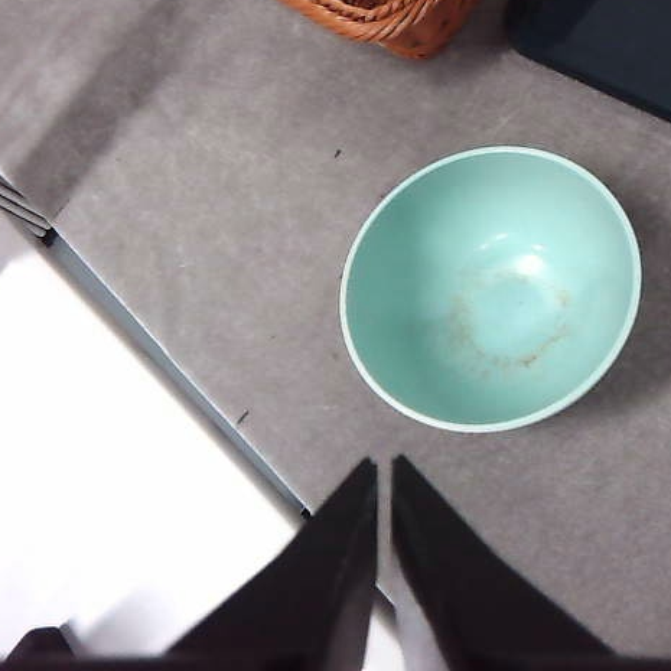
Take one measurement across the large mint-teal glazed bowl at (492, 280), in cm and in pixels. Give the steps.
Actual size ≈ 12.2 cm
Opposite edges: (341, 290), (639, 290)
Apparent size = 639 - 341 = 298 px
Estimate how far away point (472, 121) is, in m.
0.348
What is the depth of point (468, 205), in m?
0.301
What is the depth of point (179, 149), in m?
0.426
